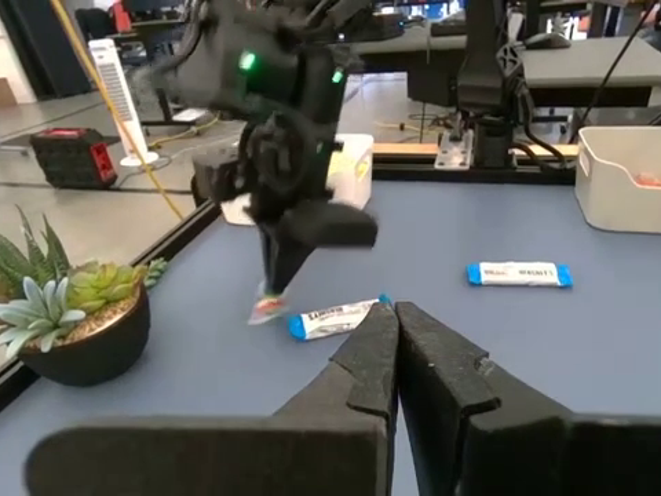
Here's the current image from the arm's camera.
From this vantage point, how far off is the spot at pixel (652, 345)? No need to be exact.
roughly 33 centimetres
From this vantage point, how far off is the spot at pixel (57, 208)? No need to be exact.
roughly 295 centimetres
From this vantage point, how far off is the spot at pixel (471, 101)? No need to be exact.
roughly 58 centimetres
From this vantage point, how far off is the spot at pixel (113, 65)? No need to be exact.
roughly 329 centimetres
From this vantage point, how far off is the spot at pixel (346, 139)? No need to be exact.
roughly 61 centimetres
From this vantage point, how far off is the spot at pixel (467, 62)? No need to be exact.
roughly 56 centimetres
